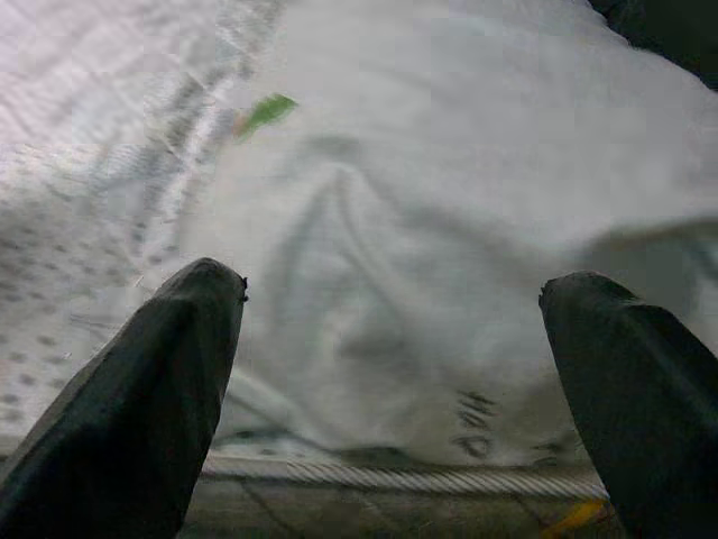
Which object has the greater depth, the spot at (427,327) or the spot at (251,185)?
The spot at (251,185).
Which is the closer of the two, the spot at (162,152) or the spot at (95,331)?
The spot at (95,331).
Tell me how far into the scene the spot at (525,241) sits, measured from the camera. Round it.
19 cm.
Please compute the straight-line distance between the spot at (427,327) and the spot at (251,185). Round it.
12 cm.
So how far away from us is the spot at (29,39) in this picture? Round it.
59 cm.
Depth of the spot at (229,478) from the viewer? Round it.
25 cm.
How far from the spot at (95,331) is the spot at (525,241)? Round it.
27 cm.
